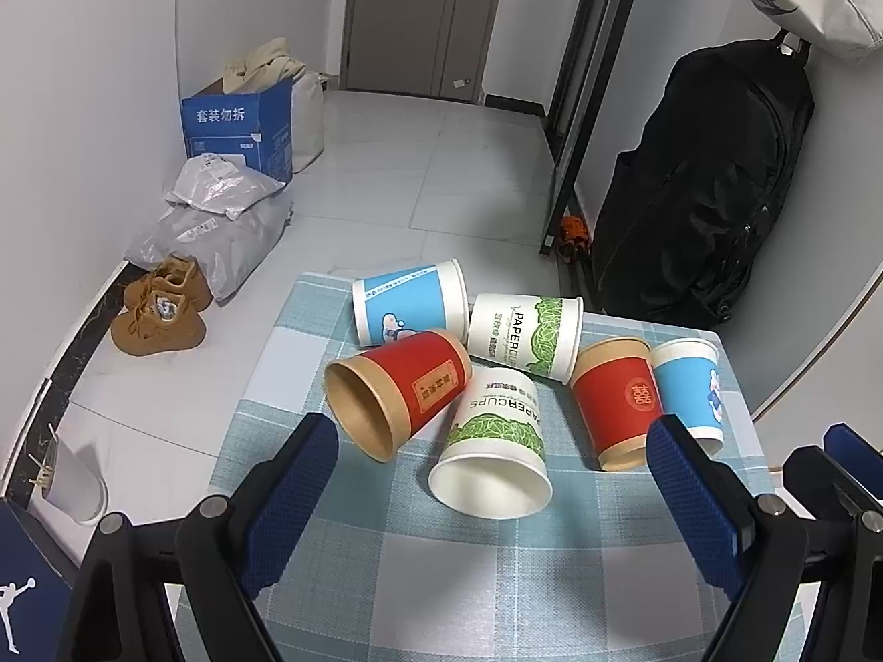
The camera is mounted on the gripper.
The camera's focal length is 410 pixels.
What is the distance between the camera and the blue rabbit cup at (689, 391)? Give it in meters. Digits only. 0.267
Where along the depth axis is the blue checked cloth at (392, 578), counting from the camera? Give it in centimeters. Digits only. 19.2
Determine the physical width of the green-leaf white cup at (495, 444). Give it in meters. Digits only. 0.056
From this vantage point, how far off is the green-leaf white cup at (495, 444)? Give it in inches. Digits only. 8.0
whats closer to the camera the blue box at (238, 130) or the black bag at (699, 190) black bag
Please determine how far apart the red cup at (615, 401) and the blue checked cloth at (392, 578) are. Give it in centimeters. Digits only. 17.6
